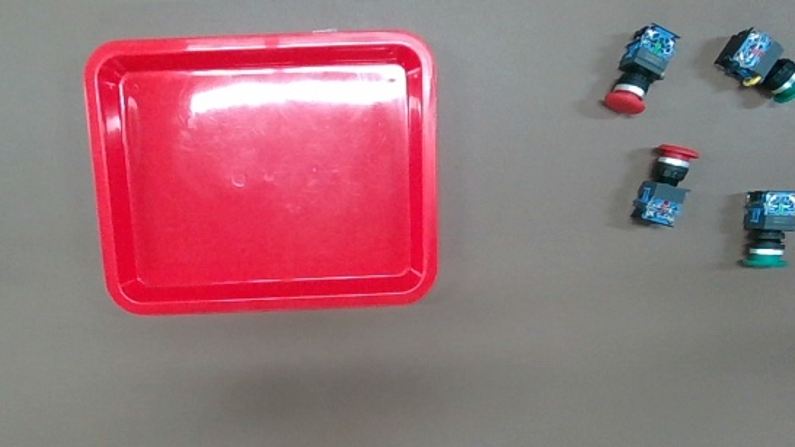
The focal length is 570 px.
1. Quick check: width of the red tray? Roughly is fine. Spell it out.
Thirty-three centimetres.
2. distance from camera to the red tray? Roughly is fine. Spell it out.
Fifty-seven centimetres.
